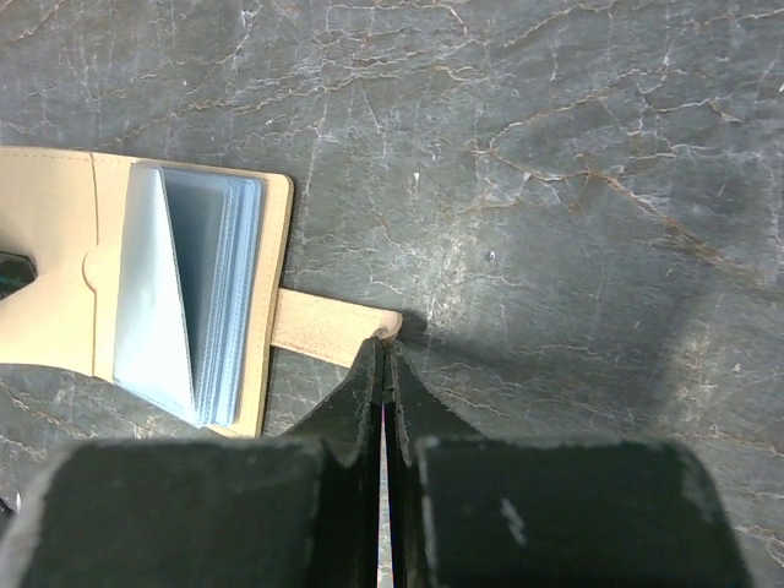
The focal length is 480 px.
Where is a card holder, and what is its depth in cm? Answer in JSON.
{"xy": [191, 223], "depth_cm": 19.0}
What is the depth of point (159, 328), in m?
0.196
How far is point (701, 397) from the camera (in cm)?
12.1
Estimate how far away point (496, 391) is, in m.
0.145
